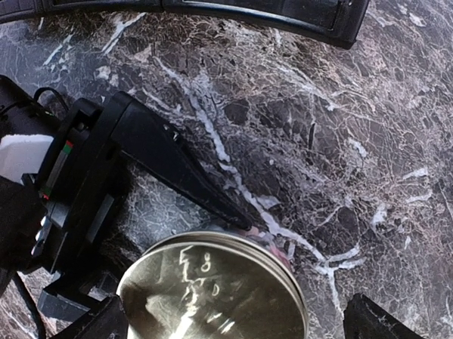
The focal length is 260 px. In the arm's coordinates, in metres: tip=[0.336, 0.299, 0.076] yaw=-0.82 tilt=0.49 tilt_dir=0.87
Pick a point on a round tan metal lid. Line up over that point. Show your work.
Round tan metal lid: pixel (200, 301)
Going straight down, the gripper lands at: (235, 313)
Offset right in the image ≈ -0.013 m
Offset up in the image ≈ 0.007 m
Image right, in the arm's axes = (cos(yaw), sin(yaw)) = (cos(-0.82), sin(-0.82)) = (0.682, -0.731)
Image up, in the arm's axes = (-sin(yaw), cos(yaw)) = (0.731, 0.682)
Move = offset right · image right + offset up · image up = -0.013 · (0.682, -0.731) + 0.007 · (0.731, 0.682) = (-0.004, 0.014) m
New position = tip + move = (0.336, 0.299) + (-0.004, 0.014) = (0.332, 0.313) m
Length of the move = √((-0.004)² + 0.014²) = 0.015 m
Lined up before moving (within 0.02 m)? 0.015 < 0.02, so yes
